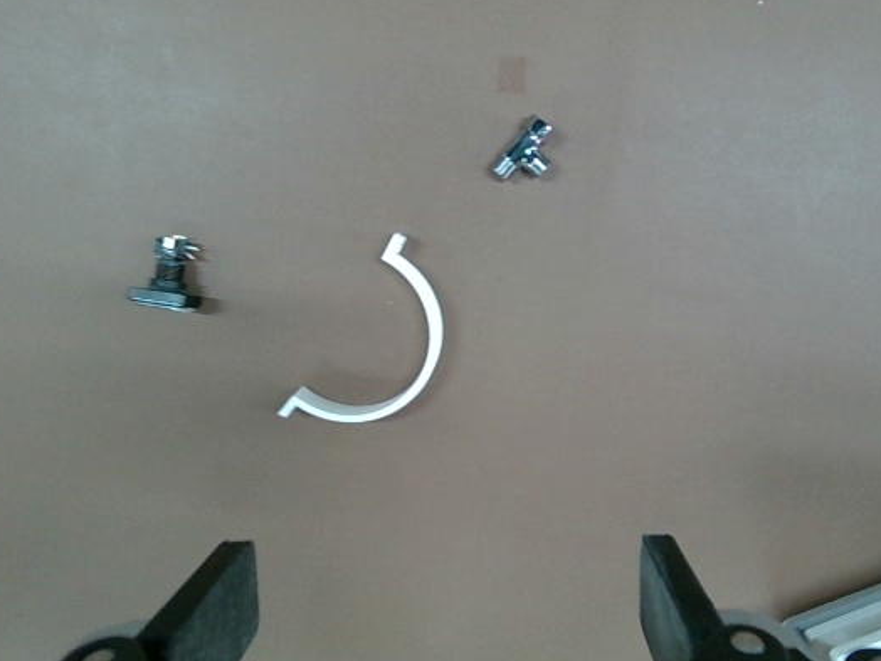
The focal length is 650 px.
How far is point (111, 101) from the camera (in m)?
0.567
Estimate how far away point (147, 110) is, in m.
0.567
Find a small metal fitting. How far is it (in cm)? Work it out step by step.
Location: (523, 155)
Edges: (513, 144), (547, 169)
Apparent size = sqrt((547 - 513)^2 + (169 - 144)^2) = 42 px
Real size: about 3.5 cm
Depth = focal length * real size / apparent size = 650 * 3.5 / 42 = 54.2 cm
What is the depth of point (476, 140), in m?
0.564
